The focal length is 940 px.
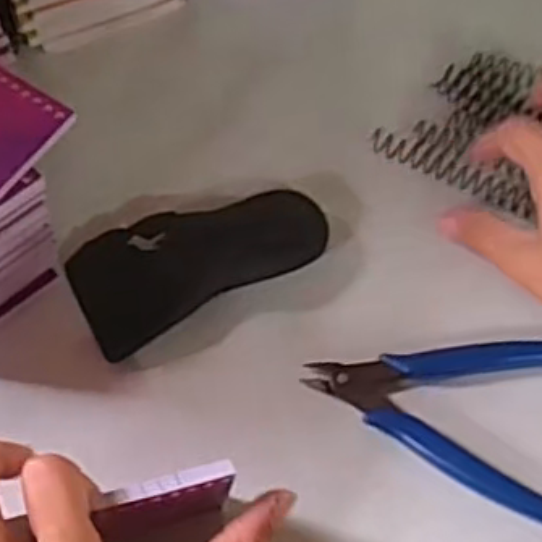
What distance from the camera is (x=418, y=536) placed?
398 millimetres

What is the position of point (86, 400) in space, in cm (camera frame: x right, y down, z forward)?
(-8.5, 5.9, 42.2)

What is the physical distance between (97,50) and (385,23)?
6.17 inches

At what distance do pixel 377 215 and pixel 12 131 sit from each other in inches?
7.31

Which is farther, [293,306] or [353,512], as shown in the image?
[293,306]

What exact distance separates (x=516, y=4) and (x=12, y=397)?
34.2 cm

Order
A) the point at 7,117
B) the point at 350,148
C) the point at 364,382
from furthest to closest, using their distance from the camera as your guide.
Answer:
the point at 350,148
the point at 364,382
the point at 7,117

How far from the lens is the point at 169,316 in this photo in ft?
1.412

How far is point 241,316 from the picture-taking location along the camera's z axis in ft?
1.452

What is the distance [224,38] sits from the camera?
1.735 ft

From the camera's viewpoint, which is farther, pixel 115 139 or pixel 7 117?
pixel 115 139

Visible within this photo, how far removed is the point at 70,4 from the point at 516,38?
23.7cm

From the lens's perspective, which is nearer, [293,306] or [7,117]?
[7,117]

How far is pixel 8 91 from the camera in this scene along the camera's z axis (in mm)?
393

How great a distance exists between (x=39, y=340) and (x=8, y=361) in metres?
0.017

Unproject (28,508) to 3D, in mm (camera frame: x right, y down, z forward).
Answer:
(-82, 80, 306)

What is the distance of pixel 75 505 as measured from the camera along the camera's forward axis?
0.305 meters

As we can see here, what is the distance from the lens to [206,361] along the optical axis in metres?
0.431

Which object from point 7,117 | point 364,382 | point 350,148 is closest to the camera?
point 7,117

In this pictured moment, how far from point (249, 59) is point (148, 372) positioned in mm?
192

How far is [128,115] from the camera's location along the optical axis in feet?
1.644

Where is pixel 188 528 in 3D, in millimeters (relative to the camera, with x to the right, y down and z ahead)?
(-34, 108, 384)

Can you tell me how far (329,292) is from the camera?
453 millimetres
